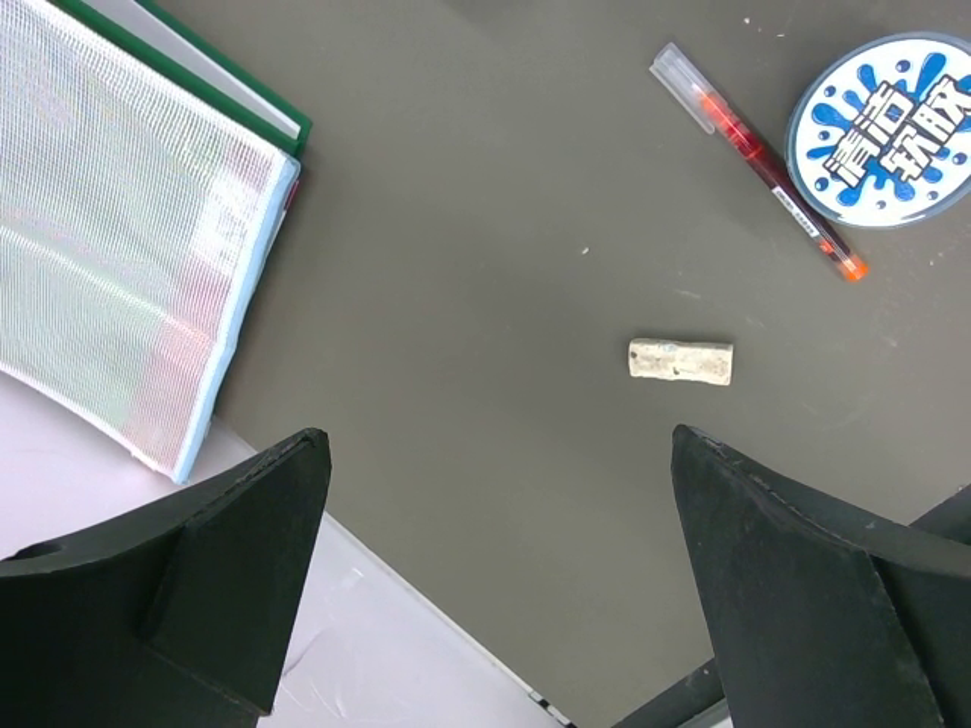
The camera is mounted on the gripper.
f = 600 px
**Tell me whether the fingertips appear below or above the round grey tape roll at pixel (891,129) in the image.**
Below

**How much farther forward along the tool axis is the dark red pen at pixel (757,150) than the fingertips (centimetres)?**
About 17.4 centimetres

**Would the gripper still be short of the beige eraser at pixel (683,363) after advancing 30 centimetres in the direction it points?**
Nope

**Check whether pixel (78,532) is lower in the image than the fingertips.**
Yep

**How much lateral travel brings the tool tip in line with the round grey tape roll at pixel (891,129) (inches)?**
Right: 5.3 inches

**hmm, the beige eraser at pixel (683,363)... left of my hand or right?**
Right

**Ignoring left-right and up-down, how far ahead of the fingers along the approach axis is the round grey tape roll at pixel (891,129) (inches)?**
About 4.4 inches

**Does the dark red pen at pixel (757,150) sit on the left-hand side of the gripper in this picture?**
Nope

